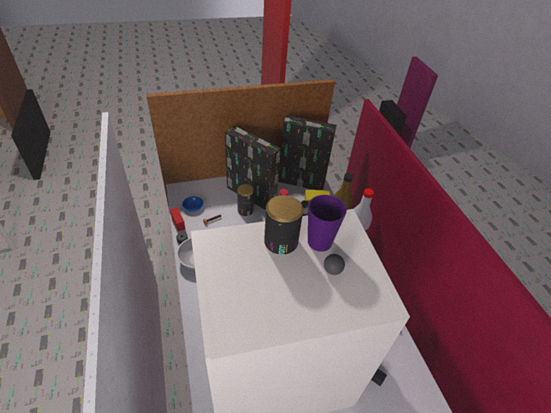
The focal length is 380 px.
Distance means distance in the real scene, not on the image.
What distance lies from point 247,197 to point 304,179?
12.19 inches

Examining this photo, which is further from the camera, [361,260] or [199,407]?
[199,407]

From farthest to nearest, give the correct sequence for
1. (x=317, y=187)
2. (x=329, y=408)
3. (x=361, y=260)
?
1. (x=317, y=187)
2. (x=329, y=408)
3. (x=361, y=260)

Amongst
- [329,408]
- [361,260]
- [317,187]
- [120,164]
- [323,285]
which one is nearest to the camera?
[323,285]

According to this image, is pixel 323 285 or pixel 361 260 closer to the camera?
pixel 323 285

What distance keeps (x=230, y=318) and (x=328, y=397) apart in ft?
1.418

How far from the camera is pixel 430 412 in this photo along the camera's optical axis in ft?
3.514

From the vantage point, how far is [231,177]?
1.593 meters

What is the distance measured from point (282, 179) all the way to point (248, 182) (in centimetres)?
20.3

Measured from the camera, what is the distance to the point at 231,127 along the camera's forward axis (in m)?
1.476

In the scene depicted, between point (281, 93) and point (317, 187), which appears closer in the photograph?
point (281, 93)

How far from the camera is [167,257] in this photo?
231.4 centimetres

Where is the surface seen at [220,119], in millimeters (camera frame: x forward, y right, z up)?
(1500, -214, 340)

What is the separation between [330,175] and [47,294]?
199.7cm

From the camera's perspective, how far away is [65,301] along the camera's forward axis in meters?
2.072

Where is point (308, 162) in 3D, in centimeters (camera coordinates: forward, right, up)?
(158.8, 13.8, 18.3)

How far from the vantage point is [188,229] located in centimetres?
148.4

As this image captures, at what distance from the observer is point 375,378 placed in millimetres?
1101

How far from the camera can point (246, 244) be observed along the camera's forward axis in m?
0.824

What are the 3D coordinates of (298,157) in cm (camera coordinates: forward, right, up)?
(158.6, 9.5, 20.0)

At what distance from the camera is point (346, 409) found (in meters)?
1.064

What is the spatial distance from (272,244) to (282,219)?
0.080m

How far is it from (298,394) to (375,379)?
32.5 centimetres
